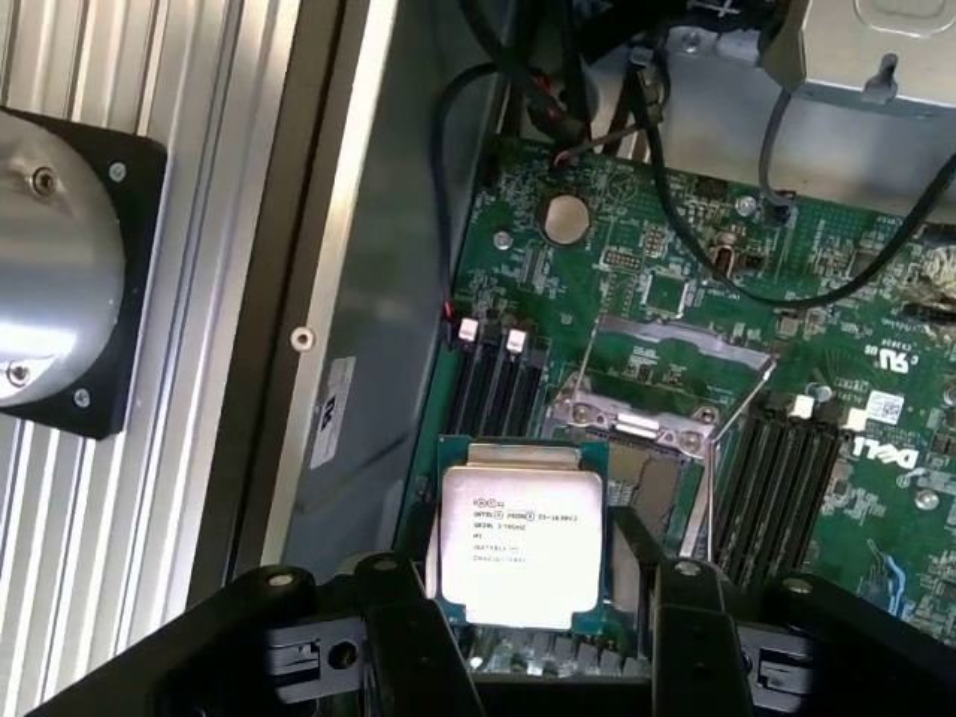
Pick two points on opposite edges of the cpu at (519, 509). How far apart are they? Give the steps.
Physical size: about 4.4 cm
Endpoints: (514, 626), (523, 444)
Size in pixels = sqrt((523 - 514)^2 + (626 - 444)^2) = 182 px
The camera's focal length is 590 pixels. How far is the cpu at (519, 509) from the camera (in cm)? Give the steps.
Depth = focal length * physical size / size in pixels = 590 * 4.4 / 182 = 14.3 cm
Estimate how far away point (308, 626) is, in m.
0.093
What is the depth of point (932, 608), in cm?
24.1
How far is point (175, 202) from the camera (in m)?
0.305
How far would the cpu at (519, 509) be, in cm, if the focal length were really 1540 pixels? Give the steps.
Depth = focal length * physical size / size in pixels = 1540 * 4.4 / 182 = 37.2 cm
